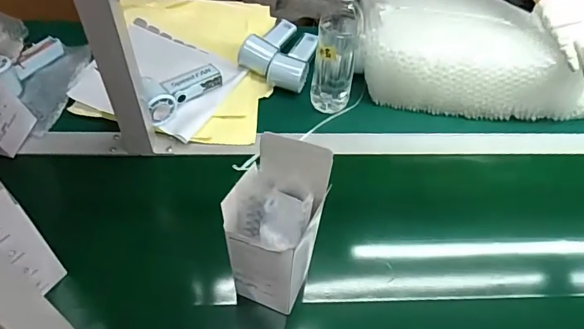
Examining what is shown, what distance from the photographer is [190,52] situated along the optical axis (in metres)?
0.807

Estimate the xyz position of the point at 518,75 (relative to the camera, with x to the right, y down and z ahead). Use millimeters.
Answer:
(353, -139, 702)

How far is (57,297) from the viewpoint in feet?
3.080

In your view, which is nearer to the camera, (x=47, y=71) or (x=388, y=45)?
(x=388, y=45)

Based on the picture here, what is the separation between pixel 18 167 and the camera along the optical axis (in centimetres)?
71.6

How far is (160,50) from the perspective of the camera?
2.713 feet

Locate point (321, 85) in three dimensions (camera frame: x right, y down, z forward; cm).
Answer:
(4.7, -12.6, 72.0)

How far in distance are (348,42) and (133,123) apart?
1.107 feet

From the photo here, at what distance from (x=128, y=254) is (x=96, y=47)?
25.61 inches

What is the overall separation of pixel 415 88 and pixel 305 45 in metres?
0.215

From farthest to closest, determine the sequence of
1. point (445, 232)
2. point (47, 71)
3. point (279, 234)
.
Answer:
point (445, 232)
point (47, 71)
point (279, 234)

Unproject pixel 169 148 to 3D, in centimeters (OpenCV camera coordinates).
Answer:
(-18.9, -2.4, 69.3)

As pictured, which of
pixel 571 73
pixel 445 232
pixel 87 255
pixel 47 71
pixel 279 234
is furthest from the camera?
pixel 445 232

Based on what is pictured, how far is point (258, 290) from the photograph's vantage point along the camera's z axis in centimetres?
51.8

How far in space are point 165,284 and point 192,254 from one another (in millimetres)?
95

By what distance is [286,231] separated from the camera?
0.417 meters

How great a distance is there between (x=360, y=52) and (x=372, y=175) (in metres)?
0.585

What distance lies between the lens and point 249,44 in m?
0.769

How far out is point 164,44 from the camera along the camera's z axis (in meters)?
0.822

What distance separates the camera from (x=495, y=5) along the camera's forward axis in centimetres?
78.1

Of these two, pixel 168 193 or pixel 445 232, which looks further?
pixel 445 232

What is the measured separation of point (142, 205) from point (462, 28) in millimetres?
765

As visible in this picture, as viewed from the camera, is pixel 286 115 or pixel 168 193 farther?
pixel 168 193
